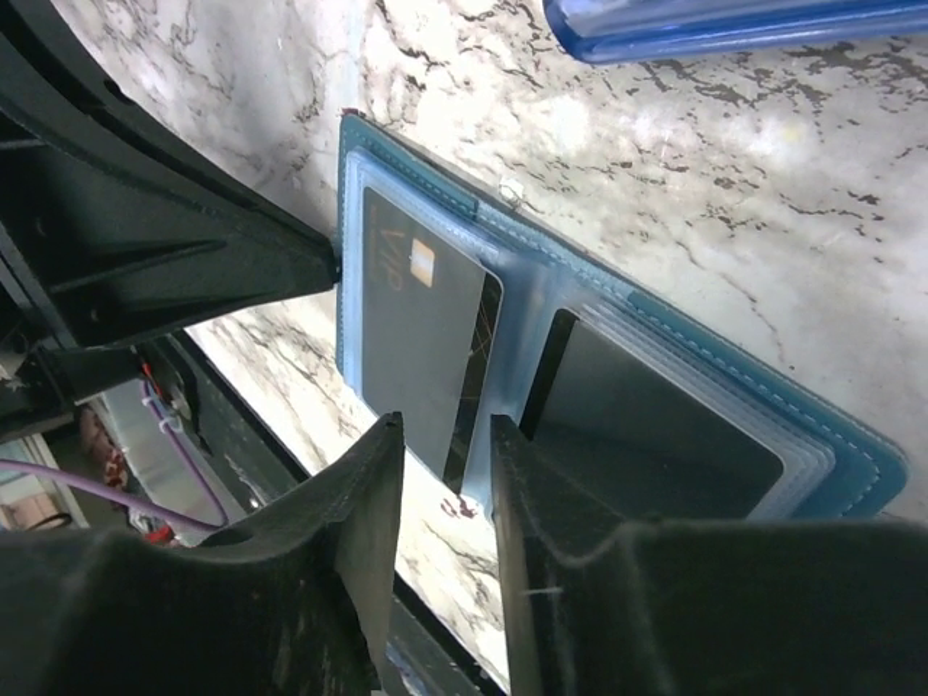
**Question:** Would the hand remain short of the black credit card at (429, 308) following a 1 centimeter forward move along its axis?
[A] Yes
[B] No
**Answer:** A

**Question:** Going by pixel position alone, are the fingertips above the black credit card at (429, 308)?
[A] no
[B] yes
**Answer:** A

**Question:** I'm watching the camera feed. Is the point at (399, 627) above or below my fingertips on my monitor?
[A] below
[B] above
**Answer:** A

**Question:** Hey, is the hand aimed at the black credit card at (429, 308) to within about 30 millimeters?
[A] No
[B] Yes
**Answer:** B

